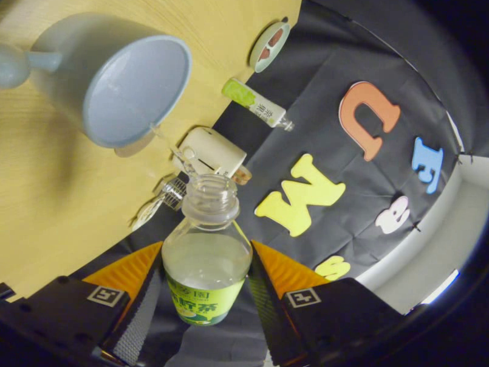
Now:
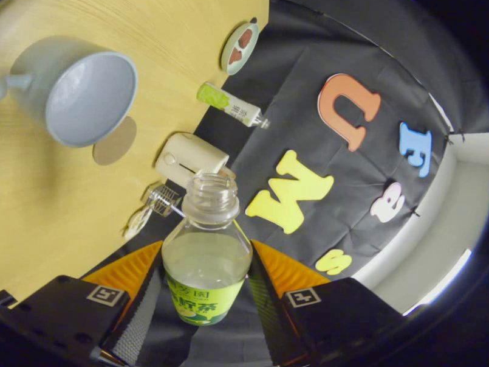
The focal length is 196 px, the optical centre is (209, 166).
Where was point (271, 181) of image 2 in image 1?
[284, 183]
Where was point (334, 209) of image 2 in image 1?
[341, 216]
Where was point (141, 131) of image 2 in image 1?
[164, 123]
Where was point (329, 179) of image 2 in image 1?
[341, 186]
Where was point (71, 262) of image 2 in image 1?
[75, 253]
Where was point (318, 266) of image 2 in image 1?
[318, 271]
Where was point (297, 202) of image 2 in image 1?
[307, 206]
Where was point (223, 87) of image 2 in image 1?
[248, 84]
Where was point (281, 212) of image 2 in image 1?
[290, 214]
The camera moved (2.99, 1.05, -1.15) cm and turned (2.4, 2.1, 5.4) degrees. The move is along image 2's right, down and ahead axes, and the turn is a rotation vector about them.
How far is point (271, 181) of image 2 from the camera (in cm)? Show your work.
Same point in image 1: (284, 183)
Lens distortion: small
With the camera's turn undone = (284, 183) rotated by (-2.4, -2.1, -5.4) degrees = (278, 184)
Shift in x = 278 - 271 = 7 px, too small to triangulate
Estimated depth ≈ 73.1 cm
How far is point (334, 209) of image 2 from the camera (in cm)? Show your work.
Same point in image 1: (341, 216)
Lens distortion: too large to triangulate
Estimated depth ≈ 71.7 cm
